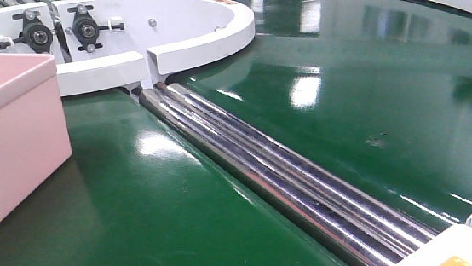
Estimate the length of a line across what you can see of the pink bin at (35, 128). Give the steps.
Actual span ≈ 12.6 cm
Opposite edges: (35, 54), (35, 188)
Span in the image = 188 − 54 = 134 px
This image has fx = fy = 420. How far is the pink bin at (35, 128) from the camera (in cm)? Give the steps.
Depth = focal length × actual span ÷ span in the image = 420 × 12.6 ÷ 134 = 39.5 cm
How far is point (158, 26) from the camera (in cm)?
107.2
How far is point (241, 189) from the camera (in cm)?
39.7
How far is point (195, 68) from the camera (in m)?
0.674
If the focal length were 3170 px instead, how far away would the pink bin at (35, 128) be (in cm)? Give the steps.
Depth = focal length × actual span ÷ span in the image = 3170 × 12.6 ÷ 134 = 298.1 cm
